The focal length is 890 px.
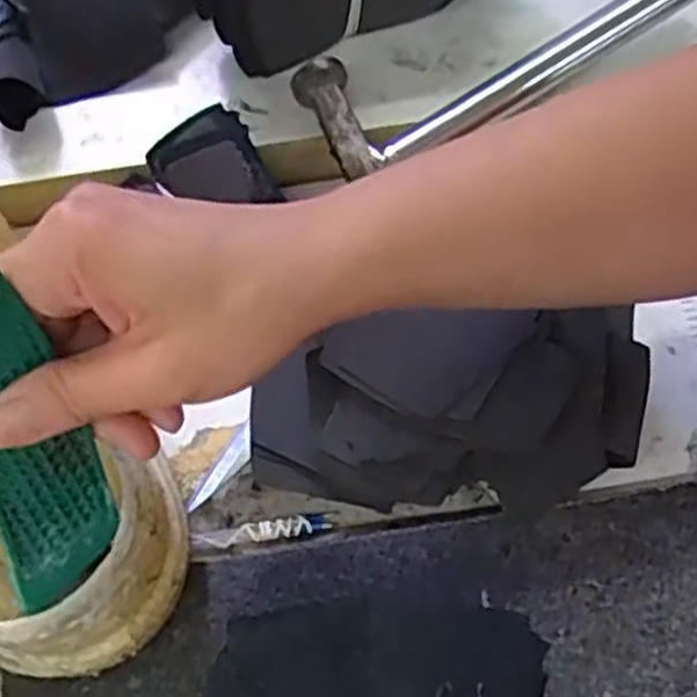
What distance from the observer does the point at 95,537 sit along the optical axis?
0.318 metres

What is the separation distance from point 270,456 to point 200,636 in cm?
8.4

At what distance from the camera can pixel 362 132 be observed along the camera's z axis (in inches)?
17.95

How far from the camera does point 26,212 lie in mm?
486

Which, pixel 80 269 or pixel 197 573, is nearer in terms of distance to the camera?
pixel 80 269

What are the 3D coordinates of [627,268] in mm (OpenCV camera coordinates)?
(101, -29, 325)

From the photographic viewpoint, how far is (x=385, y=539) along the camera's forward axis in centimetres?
37.6

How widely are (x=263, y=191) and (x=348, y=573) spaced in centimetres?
19.3

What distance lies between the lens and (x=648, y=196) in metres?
0.316

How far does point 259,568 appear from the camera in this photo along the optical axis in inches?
14.71

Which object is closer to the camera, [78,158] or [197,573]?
[197,573]

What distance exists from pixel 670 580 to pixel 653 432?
0.076m

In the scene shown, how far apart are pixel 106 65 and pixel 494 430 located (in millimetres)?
310

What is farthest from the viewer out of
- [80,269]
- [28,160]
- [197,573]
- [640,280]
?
[28,160]

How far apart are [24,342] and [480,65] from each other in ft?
1.039

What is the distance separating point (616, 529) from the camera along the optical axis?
1.218 ft

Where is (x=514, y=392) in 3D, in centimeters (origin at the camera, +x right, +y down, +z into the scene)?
(7.0, 1.9, 37.8)

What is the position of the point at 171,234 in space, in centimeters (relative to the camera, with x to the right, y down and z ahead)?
(-5.4, -3.4, 27.4)

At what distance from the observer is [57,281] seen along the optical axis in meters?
0.269

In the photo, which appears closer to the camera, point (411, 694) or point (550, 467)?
point (411, 694)

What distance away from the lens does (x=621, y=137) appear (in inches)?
12.68

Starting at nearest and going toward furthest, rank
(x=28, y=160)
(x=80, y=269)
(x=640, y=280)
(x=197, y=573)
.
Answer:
(x=80, y=269) < (x=640, y=280) < (x=197, y=573) < (x=28, y=160)

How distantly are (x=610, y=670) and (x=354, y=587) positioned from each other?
107 mm
